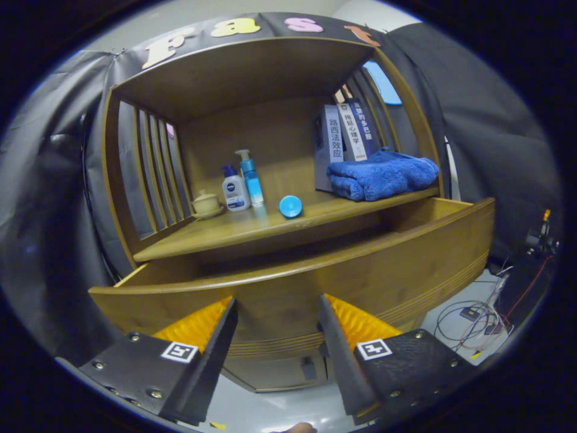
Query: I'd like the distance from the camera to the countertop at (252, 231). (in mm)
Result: Around 252 mm
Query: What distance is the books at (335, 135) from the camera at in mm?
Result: Around 426 mm
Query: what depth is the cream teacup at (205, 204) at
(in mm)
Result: Around 494 mm
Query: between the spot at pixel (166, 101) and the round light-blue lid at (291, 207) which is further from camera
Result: The spot at pixel (166, 101)
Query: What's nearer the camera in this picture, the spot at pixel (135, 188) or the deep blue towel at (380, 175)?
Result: The deep blue towel at (380, 175)
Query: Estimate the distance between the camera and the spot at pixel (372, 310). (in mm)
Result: Around 164 mm
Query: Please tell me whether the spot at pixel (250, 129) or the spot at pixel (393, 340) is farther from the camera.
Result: The spot at pixel (250, 129)
